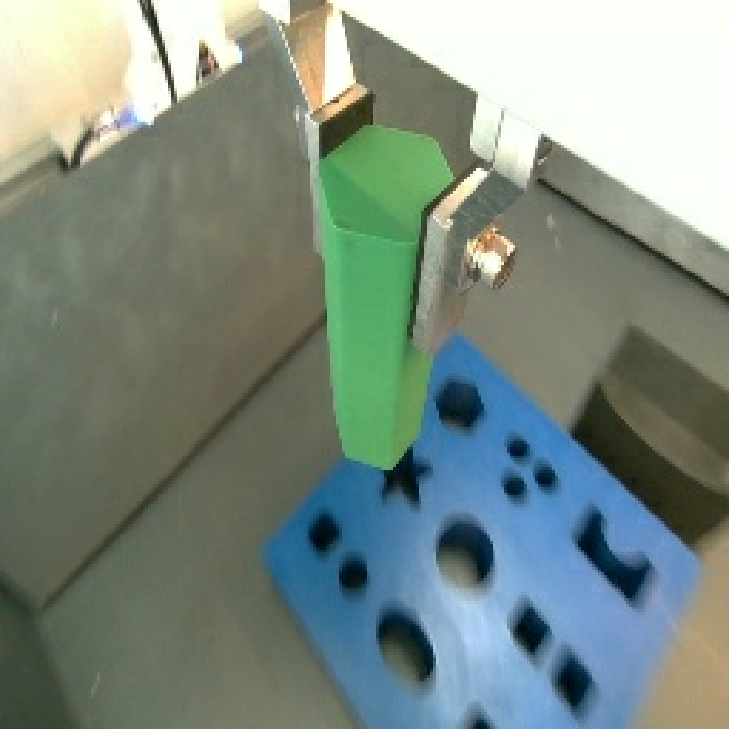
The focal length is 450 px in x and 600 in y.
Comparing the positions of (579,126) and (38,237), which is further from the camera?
(38,237)

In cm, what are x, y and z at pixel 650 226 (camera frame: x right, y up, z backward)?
(33.6, 12.1, -50.4)

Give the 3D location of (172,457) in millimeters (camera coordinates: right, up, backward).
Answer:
(-168, -61, -406)

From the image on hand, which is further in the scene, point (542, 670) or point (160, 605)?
point (160, 605)

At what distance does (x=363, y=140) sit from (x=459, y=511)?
0.25 meters

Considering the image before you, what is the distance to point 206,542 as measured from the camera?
382 mm

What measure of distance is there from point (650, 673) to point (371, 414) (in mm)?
252

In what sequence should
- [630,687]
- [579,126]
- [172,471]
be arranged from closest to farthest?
1. [579,126]
2. [630,687]
3. [172,471]

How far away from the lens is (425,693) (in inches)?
11.08

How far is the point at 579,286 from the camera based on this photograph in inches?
19.43

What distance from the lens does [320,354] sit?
46.7cm

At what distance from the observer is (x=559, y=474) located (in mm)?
344

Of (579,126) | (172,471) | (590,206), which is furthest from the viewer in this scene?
(590,206)

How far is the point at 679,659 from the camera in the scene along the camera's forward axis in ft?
1.07

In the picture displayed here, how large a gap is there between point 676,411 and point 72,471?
527 mm

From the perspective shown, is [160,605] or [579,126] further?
[160,605]

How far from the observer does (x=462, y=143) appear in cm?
58.1

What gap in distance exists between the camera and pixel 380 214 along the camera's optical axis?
12.2cm

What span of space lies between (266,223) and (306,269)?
0.05 m

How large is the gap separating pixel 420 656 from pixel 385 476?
107 millimetres

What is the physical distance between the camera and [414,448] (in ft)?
1.18

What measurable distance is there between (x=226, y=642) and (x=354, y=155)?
0.31m

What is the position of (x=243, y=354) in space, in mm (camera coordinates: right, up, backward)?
(-110, 10, -438)
